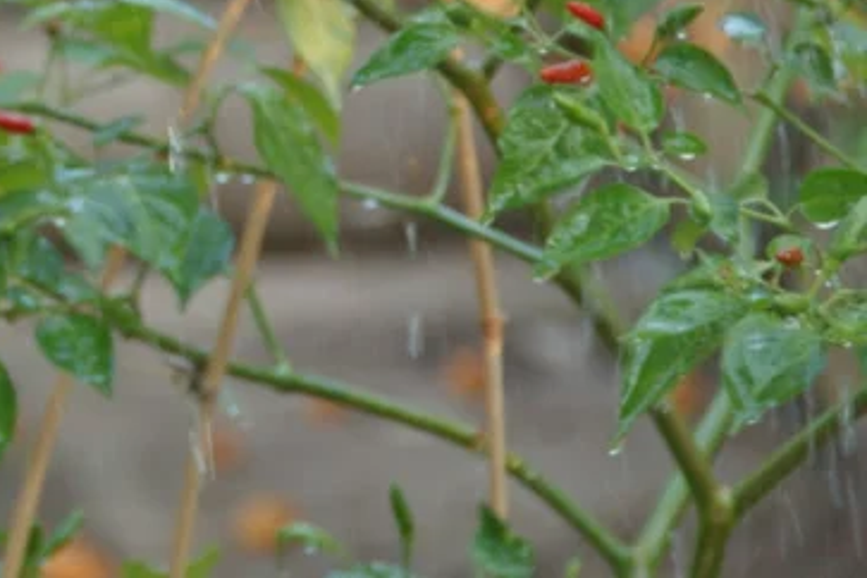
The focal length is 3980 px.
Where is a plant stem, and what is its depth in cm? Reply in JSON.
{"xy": [395, 416], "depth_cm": 176.0}
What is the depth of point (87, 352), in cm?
167.2
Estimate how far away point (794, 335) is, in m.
1.41
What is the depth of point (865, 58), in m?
1.54
